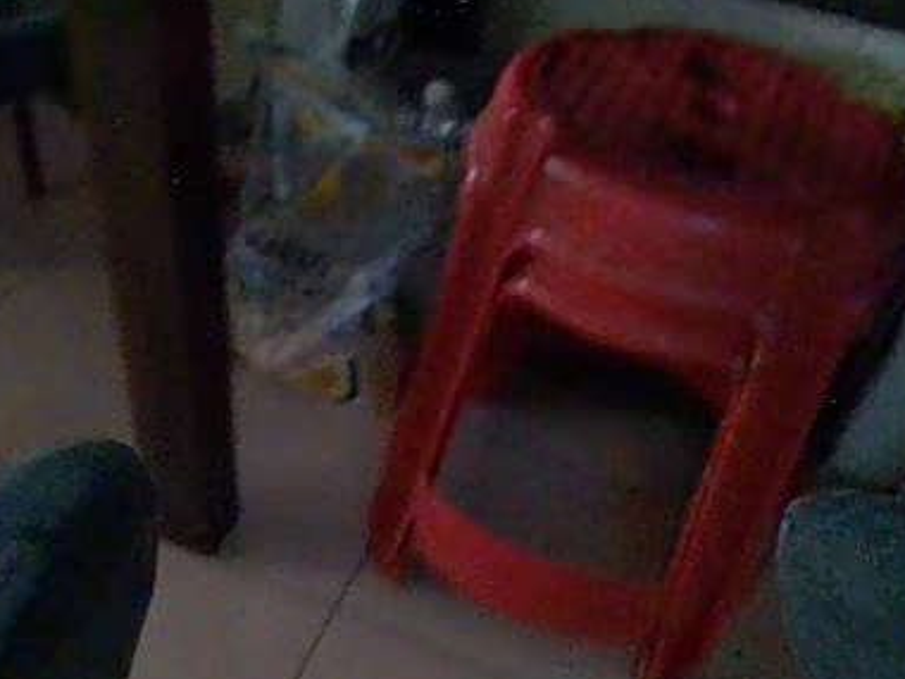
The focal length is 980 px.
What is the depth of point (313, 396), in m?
1.092
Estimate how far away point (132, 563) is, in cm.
9.4
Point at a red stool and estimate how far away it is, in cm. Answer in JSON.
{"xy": [679, 203], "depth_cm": 59.1}
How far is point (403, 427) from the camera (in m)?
0.843
